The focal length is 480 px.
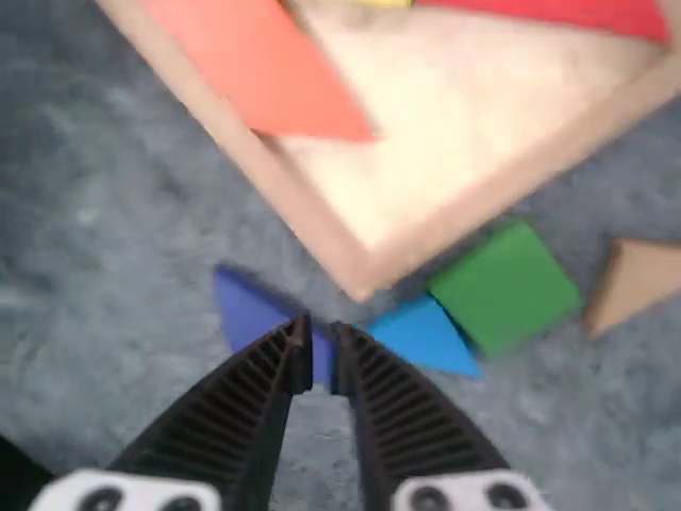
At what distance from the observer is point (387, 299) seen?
0.166 m

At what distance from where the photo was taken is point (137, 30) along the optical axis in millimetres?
125

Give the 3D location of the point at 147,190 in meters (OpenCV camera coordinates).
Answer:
(-0.058, -0.019, 0.151)

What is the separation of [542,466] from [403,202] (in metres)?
0.123

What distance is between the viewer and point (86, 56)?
13.8 centimetres

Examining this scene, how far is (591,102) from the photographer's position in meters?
0.138

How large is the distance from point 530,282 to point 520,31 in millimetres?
74

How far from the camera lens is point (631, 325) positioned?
0.555 feet

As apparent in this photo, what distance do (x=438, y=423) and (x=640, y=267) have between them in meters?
0.108

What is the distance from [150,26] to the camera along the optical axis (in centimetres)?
12.6

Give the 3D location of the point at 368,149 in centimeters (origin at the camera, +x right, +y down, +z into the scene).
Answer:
(1.0, -3.0, 14.5)

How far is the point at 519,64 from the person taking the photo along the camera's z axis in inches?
5.40

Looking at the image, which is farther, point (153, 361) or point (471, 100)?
point (153, 361)

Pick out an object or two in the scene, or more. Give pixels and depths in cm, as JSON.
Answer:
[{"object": "green square", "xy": [505, 287], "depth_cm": 15.5}, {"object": "light-blue triangle", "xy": [426, 336], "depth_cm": 16.1}, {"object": "tan triangle", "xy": [638, 283], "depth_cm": 15.9}, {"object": "tray", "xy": [319, 229], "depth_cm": 14.7}]

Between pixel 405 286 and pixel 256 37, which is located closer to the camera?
pixel 256 37

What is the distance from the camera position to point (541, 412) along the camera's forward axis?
182mm
